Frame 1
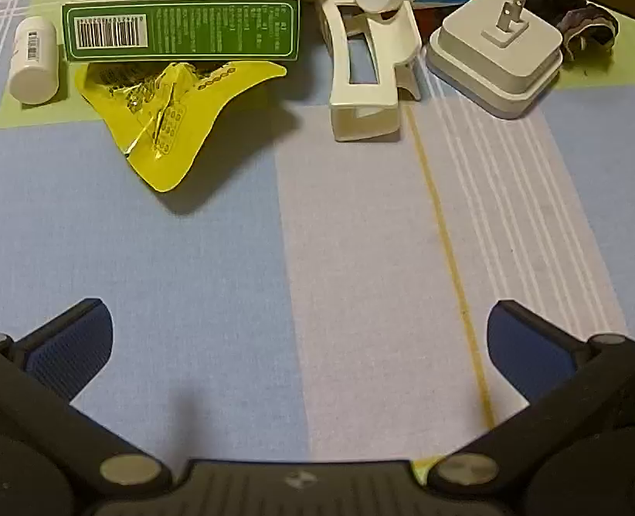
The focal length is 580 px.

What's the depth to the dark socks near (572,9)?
11.7 inches.

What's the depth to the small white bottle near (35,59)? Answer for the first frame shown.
10.0 inches.

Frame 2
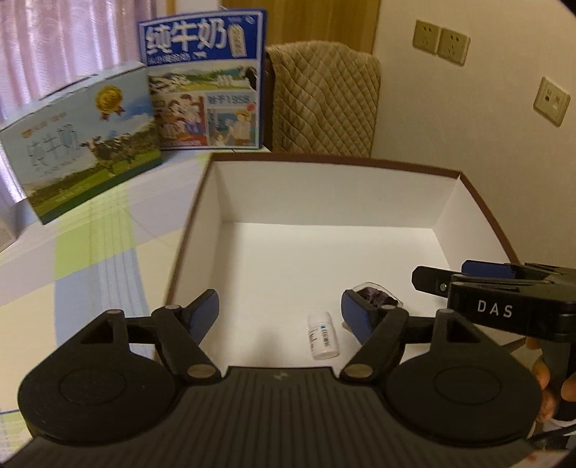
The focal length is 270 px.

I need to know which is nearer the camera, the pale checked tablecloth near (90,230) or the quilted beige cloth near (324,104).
The pale checked tablecloth.

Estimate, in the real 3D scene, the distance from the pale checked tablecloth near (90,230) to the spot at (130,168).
5.5 inches.

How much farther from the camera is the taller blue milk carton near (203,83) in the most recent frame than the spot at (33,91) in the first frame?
6.0 inches.

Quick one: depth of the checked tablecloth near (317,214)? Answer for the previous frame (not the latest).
10.0 inches.

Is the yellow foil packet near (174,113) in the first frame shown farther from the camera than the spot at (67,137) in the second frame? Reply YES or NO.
NO.

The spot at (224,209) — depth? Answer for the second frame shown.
14.3 inches.

